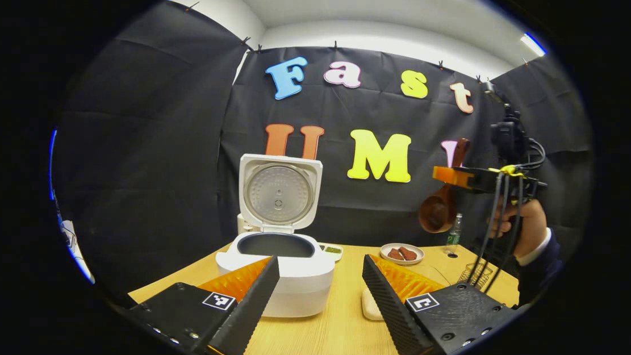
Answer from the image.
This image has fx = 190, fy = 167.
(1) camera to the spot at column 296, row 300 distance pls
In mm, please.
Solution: 244 millimeters
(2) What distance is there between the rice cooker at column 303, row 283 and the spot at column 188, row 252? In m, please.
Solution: 0.803 meters
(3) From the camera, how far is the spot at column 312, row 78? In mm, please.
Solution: 939 millimeters
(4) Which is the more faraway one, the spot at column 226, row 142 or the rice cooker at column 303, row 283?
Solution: The spot at column 226, row 142
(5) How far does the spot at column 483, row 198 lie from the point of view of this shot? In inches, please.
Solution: 30.4 inches
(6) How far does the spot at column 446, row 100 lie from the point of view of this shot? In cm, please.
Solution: 84.4 centimeters
